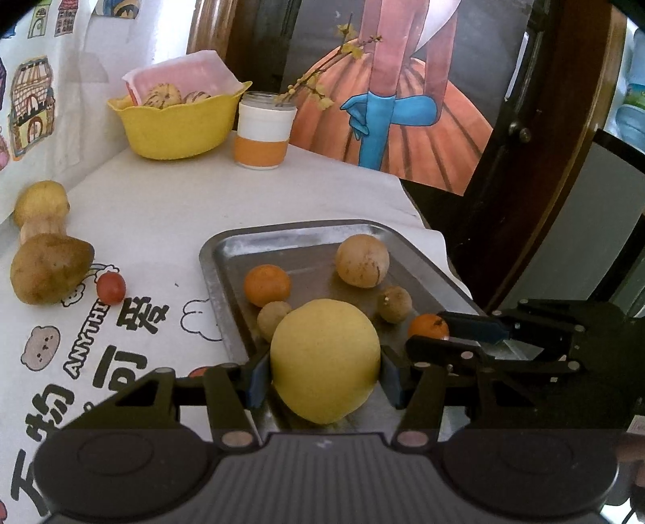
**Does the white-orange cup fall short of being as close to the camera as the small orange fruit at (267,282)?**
yes

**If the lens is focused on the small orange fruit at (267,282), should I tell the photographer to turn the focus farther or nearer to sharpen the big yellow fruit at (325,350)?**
nearer

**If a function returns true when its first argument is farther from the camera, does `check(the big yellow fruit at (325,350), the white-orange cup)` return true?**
no

